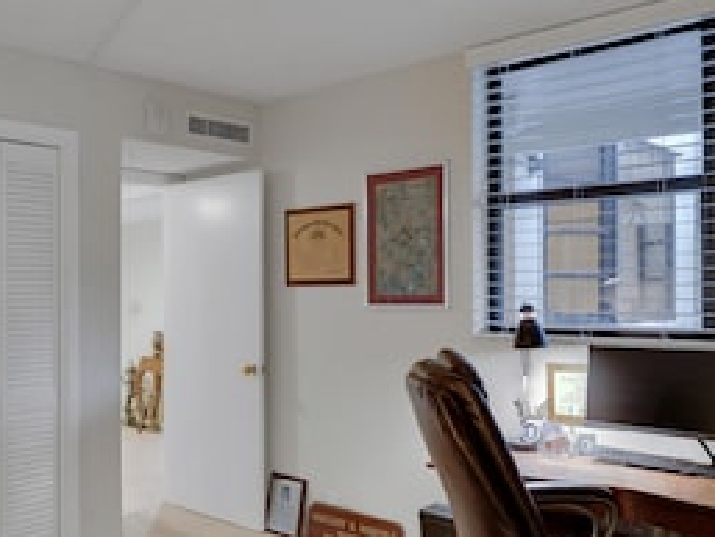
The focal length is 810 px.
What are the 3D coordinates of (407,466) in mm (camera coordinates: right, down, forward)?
(212, 950, 3944)

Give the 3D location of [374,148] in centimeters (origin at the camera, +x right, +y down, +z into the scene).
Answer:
(6, -60, 413)

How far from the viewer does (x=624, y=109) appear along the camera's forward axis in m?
3.47

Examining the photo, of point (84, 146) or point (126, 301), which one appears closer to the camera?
point (84, 146)

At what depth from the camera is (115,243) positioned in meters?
3.75

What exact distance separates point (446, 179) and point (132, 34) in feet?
5.14

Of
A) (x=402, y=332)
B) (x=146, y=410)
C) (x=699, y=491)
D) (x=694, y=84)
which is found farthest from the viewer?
(x=146, y=410)

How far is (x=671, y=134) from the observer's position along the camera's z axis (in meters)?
3.37

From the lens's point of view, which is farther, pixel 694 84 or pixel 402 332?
pixel 402 332

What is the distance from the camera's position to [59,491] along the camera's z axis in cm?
350

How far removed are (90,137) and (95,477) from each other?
161 cm

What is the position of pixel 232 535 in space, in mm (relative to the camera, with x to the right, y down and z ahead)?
(-694, 1442, 4280)

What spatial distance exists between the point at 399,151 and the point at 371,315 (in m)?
0.83

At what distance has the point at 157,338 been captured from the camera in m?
7.62

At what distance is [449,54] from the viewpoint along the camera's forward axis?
385 cm

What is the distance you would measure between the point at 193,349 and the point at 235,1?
224 centimetres

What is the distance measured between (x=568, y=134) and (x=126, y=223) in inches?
218

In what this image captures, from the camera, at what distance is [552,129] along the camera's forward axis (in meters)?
3.67

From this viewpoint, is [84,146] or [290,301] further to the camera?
[290,301]

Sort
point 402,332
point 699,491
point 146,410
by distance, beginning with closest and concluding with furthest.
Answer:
1. point 699,491
2. point 402,332
3. point 146,410

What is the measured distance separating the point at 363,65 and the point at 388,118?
289mm

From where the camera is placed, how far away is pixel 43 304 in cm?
347

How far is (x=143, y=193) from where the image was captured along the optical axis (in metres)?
6.75
